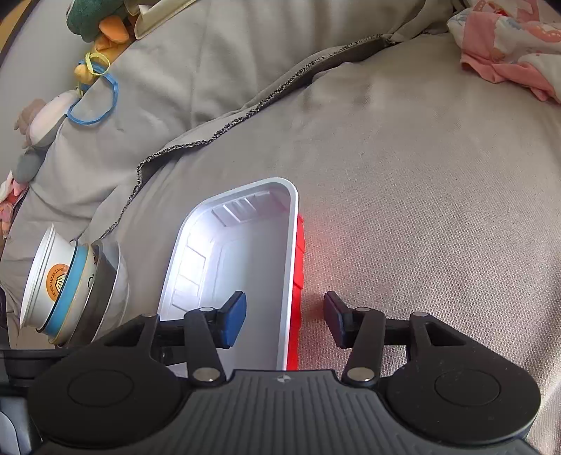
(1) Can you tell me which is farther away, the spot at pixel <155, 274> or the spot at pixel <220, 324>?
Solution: The spot at pixel <155, 274>.
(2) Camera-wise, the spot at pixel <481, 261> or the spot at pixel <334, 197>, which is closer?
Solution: The spot at pixel <481, 261>.
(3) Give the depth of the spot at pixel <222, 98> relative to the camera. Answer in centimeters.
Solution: Around 46.4cm.
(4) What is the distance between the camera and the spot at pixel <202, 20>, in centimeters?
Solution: Around 34.5cm.
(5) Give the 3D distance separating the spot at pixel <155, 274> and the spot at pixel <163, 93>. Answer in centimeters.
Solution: Around 37.8cm.
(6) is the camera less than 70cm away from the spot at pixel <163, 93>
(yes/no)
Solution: Yes.
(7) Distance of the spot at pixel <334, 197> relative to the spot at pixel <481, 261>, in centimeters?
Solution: Around 12.3cm.
